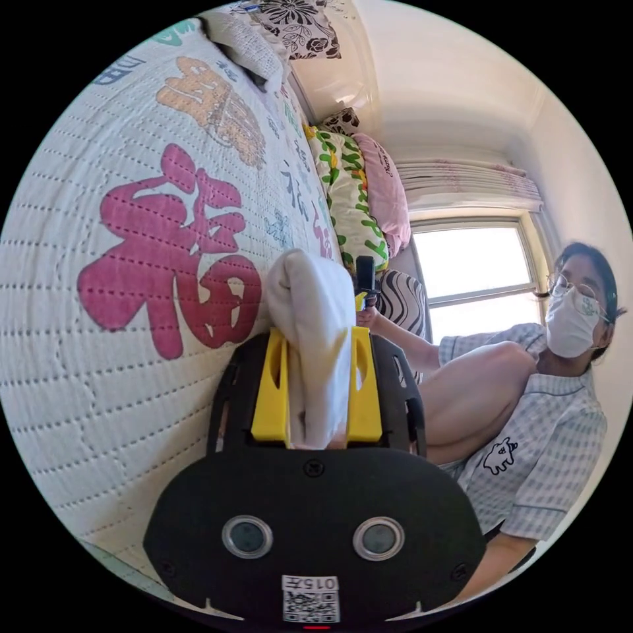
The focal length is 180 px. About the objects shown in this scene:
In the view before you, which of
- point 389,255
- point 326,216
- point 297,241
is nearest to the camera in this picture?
point 297,241

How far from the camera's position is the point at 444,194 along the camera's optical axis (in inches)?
43.13

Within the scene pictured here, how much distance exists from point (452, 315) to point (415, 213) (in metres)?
0.954

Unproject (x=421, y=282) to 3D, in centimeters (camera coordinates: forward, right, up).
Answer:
(126.0, 77.1, 30.1)

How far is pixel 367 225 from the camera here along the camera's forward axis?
2.706ft

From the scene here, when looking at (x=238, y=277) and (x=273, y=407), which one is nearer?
(x=273, y=407)

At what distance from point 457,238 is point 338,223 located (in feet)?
4.627

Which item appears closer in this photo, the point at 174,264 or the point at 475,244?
the point at 174,264

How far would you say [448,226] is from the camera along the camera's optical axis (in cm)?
136.1

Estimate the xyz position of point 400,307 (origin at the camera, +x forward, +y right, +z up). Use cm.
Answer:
(91.2, 42.2, 7.7)

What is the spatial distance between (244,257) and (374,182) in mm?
1089

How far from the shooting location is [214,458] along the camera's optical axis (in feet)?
0.147

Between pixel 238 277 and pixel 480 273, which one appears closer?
pixel 238 277

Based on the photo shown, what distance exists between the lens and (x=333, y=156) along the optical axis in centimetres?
67.8

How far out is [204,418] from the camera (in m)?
0.072

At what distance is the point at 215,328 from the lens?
92 millimetres

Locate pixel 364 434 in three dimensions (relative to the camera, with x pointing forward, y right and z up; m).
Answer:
(0.060, 0.017, -0.042)

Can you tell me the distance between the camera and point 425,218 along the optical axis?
1.382m

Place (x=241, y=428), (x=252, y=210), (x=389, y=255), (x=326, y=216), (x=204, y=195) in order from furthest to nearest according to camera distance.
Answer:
(x=389, y=255)
(x=326, y=216)
(x=252, y=210)
(x=204, y=195)
(x=241, y=428)

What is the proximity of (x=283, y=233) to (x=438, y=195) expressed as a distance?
5.489 ft

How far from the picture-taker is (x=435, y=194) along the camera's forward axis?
1124mm

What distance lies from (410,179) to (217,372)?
184.1 cm

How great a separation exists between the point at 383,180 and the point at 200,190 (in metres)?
1.130
